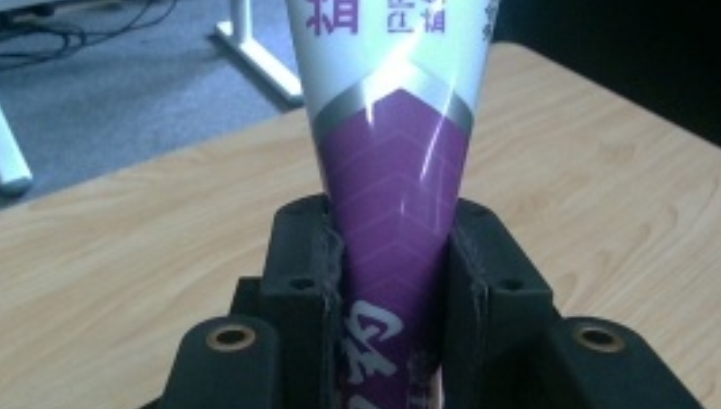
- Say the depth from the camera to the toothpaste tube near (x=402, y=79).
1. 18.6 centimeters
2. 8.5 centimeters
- 2
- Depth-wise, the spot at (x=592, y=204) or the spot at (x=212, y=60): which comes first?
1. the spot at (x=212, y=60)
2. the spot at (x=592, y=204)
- 2
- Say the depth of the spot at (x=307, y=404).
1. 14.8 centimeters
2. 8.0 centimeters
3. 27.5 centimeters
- 2
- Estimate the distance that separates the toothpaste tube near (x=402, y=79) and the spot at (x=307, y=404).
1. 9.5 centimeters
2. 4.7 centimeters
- 2
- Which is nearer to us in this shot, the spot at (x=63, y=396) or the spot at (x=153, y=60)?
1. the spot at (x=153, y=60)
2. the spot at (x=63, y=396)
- 2
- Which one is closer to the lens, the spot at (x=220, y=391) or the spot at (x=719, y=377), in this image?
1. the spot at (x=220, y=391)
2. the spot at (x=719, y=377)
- 1
